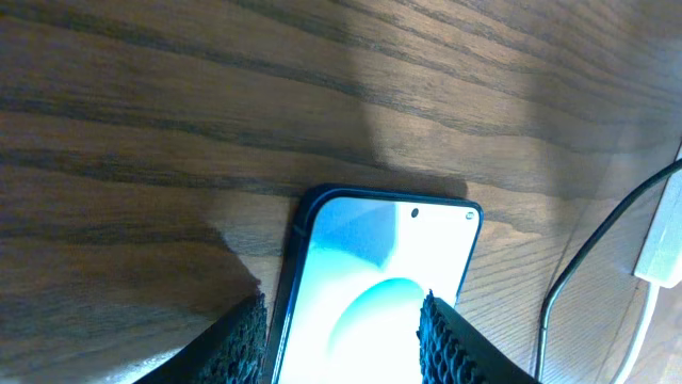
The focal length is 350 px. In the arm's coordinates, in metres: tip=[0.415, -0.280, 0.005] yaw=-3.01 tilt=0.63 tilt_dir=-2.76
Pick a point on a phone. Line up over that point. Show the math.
Phone: at (379, 250)
Going straight down, the gripper lands at: (326, 302)
Error right in the image ~ 0.019 m
Error up in the image ~ 0.012 m
Image right, in the arm's axes = (cos(yaw), sin(yaw)) = (cos(-3.01), sin(-3.01)) = (-0.991, -0.131)
Image up, in the arm's axes = (-sin(yaw), cos(yaw)) = (0.131, -0.991)
Move = error right * image right + error up * image up = 0.019 * (-0.991, -0.131) + 0.012 * (0.131, -0.991) = (-0.017, -0.014) m
Goal = tip + move = (0.415, -0.280) + (-0.017, -0.014) = (0.398, -0.294) m
Distance to move = sqrt((-0.017)**2 + (-0.014)**2) = 0.022 m
Lined up before moving (within 0.02 m)? 0.022 >= 0.02, so no
